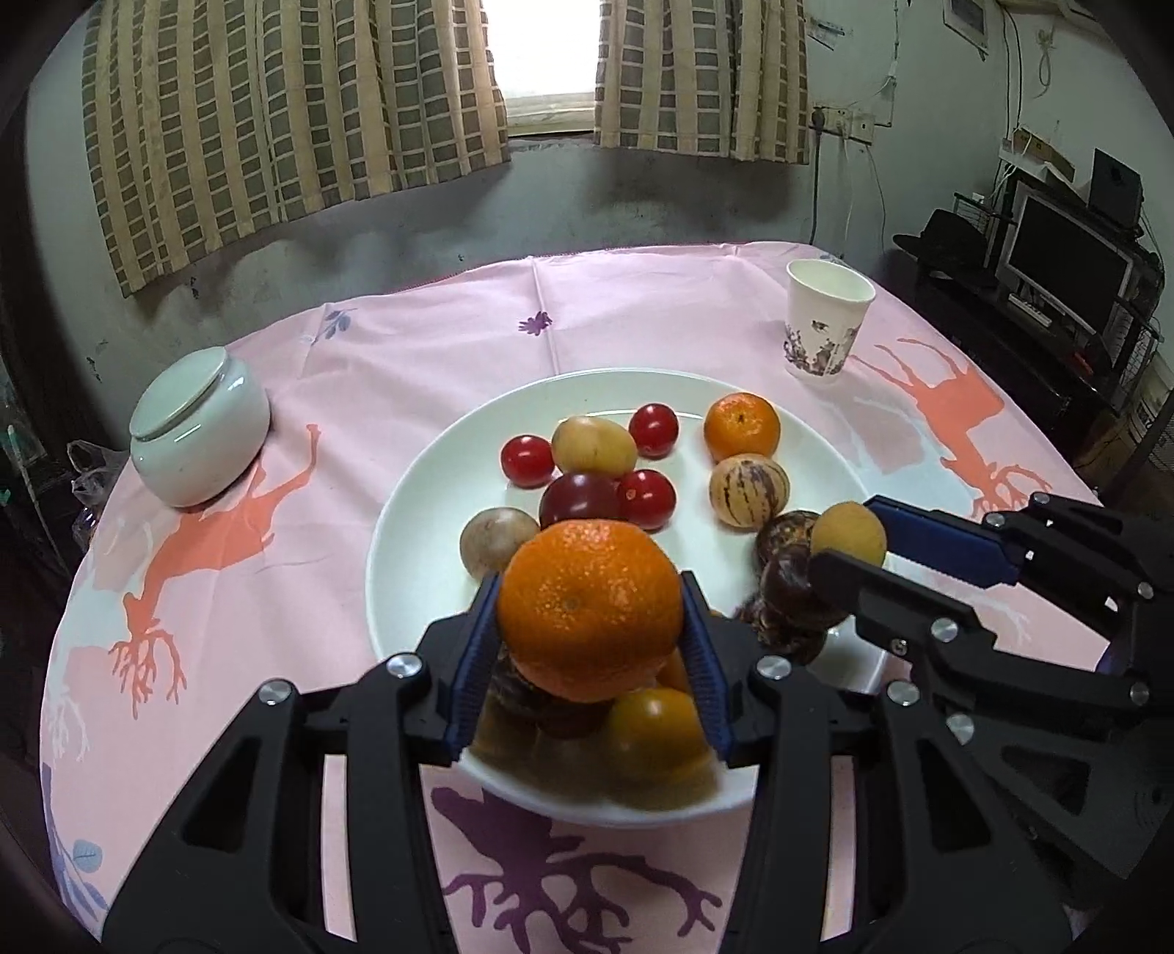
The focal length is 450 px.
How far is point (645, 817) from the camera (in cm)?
11.3
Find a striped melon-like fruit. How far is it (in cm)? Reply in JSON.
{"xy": [749, 490], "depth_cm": 20.7}
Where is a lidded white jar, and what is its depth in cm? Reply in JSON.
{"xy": [199, 426], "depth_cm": 23.5}
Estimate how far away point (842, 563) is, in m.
0.106
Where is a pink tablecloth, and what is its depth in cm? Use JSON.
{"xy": [441, 346], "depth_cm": 36.8}
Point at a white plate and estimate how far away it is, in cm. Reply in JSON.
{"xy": [412, 514], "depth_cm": 22.3}
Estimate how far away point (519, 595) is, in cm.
9.8
